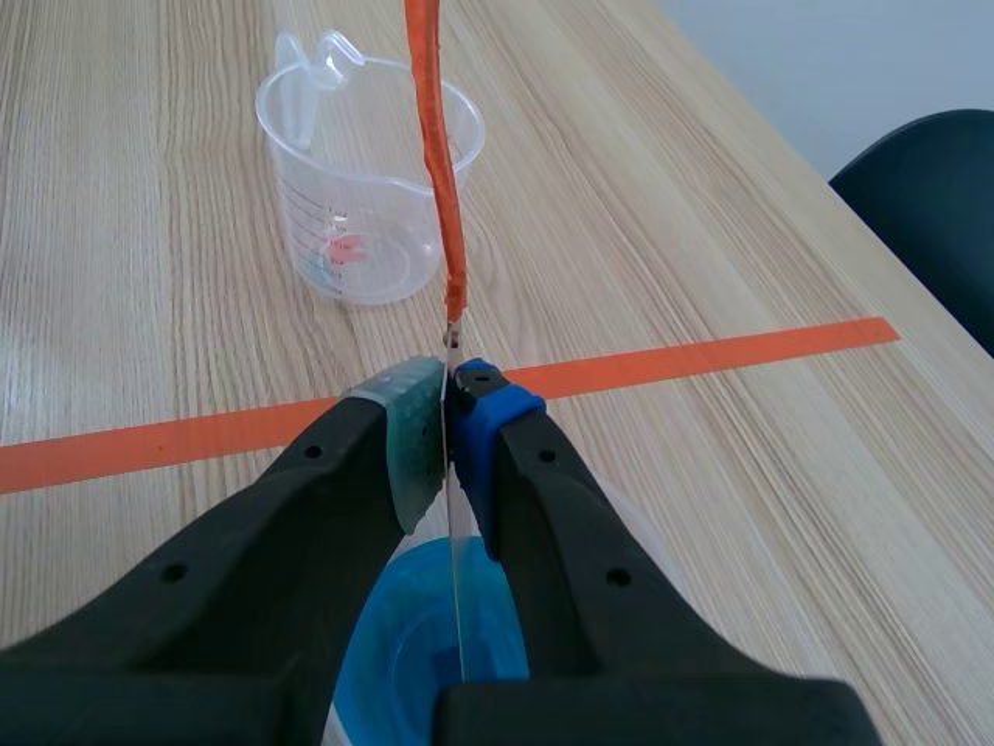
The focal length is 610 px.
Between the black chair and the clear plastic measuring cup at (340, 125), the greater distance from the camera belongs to the black chair.
